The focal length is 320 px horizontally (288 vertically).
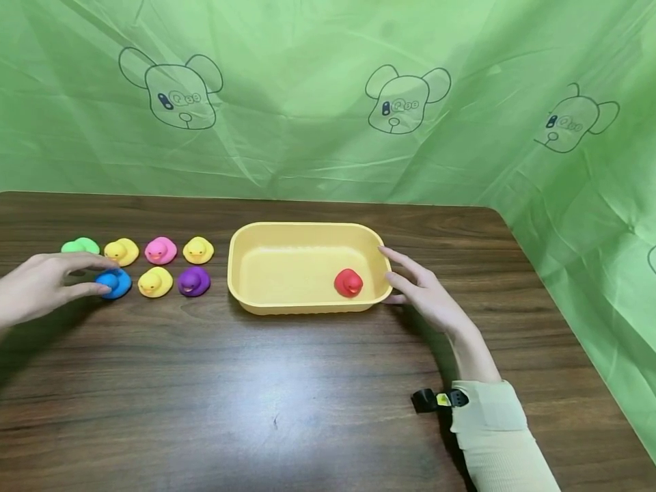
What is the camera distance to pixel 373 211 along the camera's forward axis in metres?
0.674

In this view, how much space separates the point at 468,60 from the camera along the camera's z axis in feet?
1.395

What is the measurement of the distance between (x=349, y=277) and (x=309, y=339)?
0.121 m

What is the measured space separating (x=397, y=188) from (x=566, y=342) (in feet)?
1.347

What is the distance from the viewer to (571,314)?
1.863ft

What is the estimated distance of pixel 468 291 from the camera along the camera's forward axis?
22.27 inches

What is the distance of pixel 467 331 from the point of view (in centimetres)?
41.4

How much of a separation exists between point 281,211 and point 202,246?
0.178 metres

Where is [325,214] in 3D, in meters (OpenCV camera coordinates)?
(-0.006, -0.070, 0.637)

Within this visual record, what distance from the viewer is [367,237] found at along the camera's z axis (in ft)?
1.765

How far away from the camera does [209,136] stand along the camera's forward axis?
1.567 ft

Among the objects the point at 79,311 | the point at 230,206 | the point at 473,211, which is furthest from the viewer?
the point at 473,211

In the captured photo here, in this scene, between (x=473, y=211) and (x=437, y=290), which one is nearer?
(x=437, y=290)

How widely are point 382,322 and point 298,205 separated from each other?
30.3 cm

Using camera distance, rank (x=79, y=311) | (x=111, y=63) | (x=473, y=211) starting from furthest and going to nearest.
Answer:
(x=473, y=211), (x=79, y=311), (x=111, y=63)

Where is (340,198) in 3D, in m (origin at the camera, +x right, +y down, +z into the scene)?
(0.025, -0.110, 0.658)

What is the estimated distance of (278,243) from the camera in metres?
0.524

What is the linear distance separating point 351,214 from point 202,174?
0.966ft

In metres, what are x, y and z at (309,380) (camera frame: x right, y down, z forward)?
(-0.026, 0.203, 0.433)

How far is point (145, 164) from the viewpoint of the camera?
20.76 inches

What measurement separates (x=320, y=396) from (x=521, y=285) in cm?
43.3

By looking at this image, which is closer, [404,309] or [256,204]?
[404,309]

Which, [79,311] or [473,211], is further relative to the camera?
[473,211]
